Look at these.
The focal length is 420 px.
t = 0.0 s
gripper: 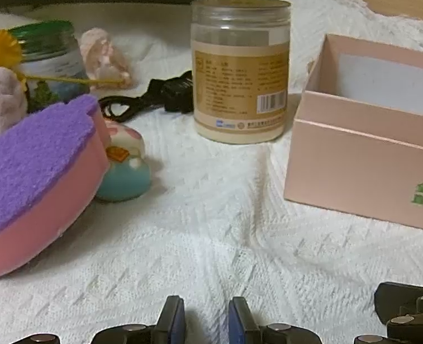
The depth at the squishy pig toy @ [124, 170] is 0.23 metres.
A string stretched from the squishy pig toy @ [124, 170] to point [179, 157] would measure 0.07 metres.
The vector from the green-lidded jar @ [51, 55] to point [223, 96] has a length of 0.14 metres.
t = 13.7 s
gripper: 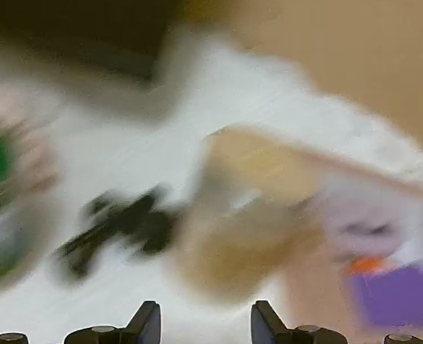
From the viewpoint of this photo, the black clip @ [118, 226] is 0.29 metres away.
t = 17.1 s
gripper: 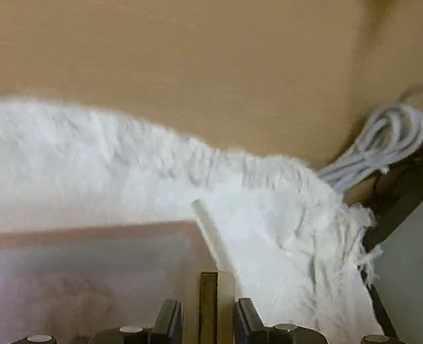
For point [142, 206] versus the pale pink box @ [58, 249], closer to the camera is the pale pink box @ [58, 249].
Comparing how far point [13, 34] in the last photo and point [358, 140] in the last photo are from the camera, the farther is point [358, 140] in the last photo.
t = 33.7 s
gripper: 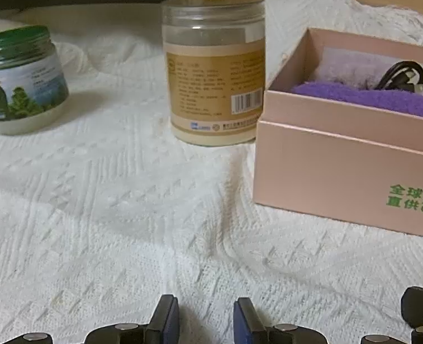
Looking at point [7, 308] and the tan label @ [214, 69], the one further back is the tan label @ [214, 69].
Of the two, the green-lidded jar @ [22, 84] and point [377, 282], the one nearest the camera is point [377, 282].
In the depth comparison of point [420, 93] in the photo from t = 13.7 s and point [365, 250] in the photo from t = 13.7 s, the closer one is point [365, 250] in the photo from t = 13.7 s.
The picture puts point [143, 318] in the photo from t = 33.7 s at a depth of 0.16 metres.
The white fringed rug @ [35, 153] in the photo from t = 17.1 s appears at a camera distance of 0.28 metres.
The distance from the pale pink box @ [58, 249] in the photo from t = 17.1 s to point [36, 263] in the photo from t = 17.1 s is 0.02 metres.
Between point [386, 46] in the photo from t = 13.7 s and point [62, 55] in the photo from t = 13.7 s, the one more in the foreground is point [62, 55] in the photo from t = 13.7 s.
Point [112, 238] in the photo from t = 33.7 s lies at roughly 0.21 metres from the camera.
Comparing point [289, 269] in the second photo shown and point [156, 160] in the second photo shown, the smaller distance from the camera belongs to point [289, 269] in the second photo shown.
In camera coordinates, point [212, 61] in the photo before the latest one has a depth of 0.31 metres.
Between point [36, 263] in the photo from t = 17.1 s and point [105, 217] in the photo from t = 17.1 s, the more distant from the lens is point [105, 217] in the photo from t = 17.1 s.
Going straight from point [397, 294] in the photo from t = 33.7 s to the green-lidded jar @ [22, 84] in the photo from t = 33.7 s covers 0.30 metres.
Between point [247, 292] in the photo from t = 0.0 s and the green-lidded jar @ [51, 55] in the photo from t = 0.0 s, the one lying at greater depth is the green-lidded jar @ [51, 55] in the photo from t = 0.0 s.
